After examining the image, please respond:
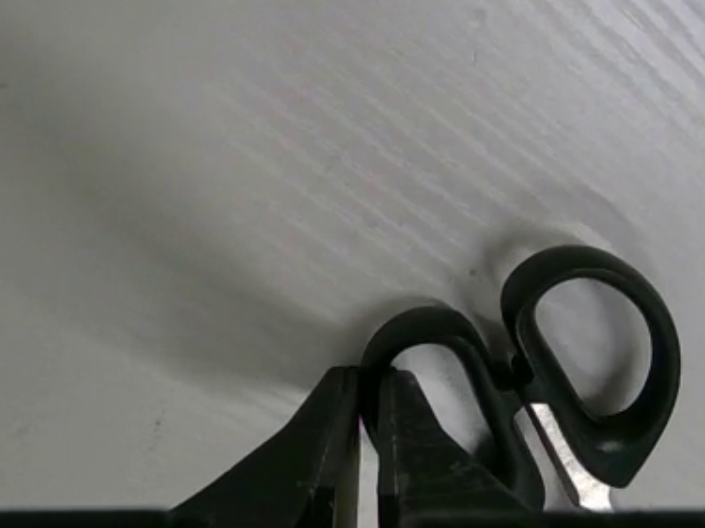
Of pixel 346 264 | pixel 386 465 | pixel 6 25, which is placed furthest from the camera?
pixel 346 264

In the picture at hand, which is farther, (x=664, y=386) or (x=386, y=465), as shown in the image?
(x=664, y=386)

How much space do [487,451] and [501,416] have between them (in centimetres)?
1.2

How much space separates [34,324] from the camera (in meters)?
0.138

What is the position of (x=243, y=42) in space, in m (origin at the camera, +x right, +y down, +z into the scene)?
(-0.017, -0.036, 0.122)

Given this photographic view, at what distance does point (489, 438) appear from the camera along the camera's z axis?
0.154 meters

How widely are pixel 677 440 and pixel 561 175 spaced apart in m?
0.073

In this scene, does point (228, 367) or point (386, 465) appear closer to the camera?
point (386, 465)

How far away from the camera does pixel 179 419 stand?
149 millimetres

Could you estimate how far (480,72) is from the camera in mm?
127

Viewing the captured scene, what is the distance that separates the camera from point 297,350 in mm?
145

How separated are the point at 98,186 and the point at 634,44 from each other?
96 mm

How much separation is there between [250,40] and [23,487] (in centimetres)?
10.1

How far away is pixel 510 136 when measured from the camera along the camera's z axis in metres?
0.132

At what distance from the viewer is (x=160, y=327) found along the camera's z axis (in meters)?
0.141

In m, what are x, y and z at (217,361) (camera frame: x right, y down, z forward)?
(-0.026, 0.019, 0.145)

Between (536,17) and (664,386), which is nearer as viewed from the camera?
(536,17)

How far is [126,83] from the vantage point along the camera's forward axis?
0.123 metres

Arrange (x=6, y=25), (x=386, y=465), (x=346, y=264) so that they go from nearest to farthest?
(x=386, y=465)
(x=6, y=25)
(x=346, y=264)

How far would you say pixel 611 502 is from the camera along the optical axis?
0.163 metres

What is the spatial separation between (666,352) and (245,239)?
0.087m

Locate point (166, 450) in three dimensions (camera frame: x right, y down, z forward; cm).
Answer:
(-3.8, 3.8, 15.2)

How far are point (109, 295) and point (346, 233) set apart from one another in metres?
0.045
